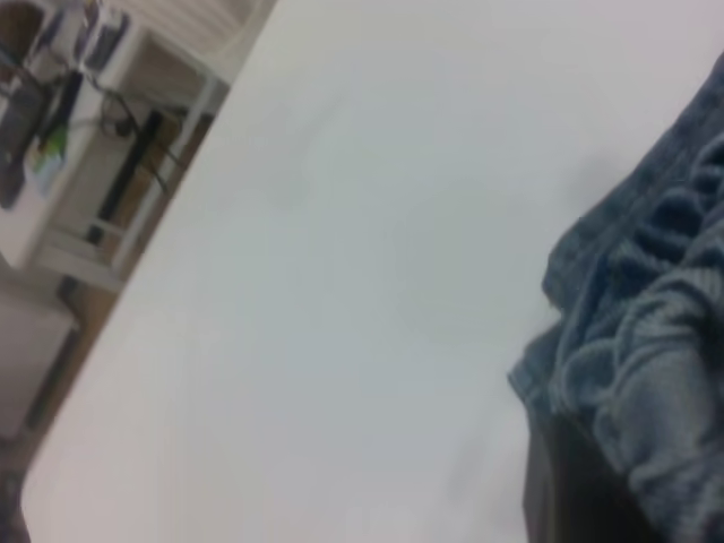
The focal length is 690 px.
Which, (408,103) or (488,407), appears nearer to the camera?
(488,407)

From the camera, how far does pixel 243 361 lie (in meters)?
0.457

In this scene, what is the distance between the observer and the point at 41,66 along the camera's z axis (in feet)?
6.464

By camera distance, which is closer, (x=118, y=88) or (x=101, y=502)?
(x=101, y=502)

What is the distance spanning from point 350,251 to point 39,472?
406 mm

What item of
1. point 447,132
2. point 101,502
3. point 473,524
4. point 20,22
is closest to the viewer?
point 473,524

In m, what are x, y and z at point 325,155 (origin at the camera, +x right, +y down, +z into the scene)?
(-0.022, -0.087, 0.486)

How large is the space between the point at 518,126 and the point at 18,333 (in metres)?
3.016

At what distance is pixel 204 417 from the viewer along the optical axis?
0.465 m

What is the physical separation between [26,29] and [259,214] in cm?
209.1

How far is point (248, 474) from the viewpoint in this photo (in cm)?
40.8

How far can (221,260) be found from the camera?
21.14 inches

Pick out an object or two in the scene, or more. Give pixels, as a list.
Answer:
- ruffled waistband [651,339]

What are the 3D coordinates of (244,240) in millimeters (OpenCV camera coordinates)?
(-84, -29, 521)

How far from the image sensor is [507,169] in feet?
1.193

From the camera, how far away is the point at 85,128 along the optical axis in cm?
144.2

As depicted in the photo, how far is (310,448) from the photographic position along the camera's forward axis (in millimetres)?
379

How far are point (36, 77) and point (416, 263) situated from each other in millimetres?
1910
